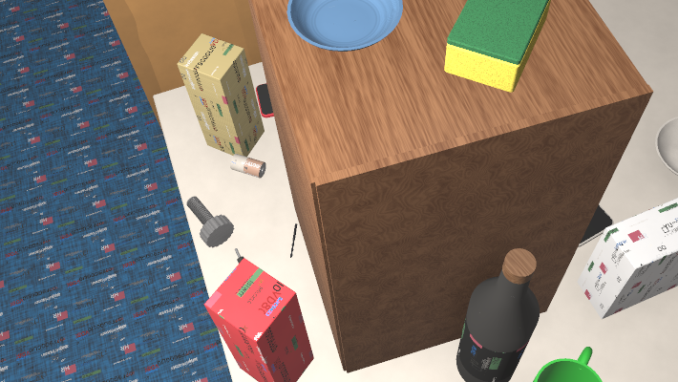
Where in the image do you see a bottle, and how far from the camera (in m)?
(498, 324), 0.755 m

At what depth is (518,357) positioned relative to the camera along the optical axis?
834mm

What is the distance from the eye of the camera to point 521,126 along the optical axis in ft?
1.855

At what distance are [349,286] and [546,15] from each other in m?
0.317

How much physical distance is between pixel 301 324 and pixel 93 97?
162.2cm

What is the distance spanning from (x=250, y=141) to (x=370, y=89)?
56.0cm

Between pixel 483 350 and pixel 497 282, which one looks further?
pixel 483 350

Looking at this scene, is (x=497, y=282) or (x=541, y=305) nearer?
(x=497, y=282)

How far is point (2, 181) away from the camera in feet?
6.812

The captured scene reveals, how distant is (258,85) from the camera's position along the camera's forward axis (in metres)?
1.207

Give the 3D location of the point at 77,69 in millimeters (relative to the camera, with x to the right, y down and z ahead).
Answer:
(-842, -392, 2290)

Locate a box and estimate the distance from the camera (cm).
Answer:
(222, 95), 99.8 cm

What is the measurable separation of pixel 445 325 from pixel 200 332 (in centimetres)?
103.5

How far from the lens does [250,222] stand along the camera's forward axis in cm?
107.7

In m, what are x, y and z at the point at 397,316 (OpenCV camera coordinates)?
(0.068, 0.145, 0.829)

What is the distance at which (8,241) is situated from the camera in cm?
197.1

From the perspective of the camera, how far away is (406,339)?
904 mm

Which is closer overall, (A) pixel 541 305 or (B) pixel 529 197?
(B) pixel 529 197

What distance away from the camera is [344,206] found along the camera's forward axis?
1.922 feet
